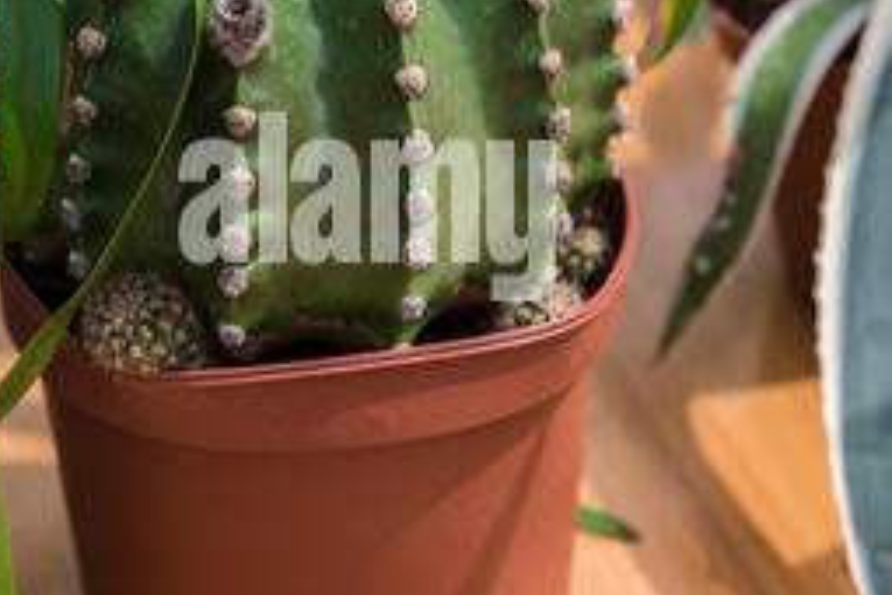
- Depth to the brown plastic pot at x=334, y=533, please. Answer in cm.
- 58.8 centimeters
- Need to know how long the pot rim at x=390, y=351 is before moving on. Answer in cm.
- 9.2 centimeters
- Next, the distance between the pot rim at x=390, y=351 and the brown plastic pot at x=334, y=533. Answer in cm.
- 3.9 centimeters
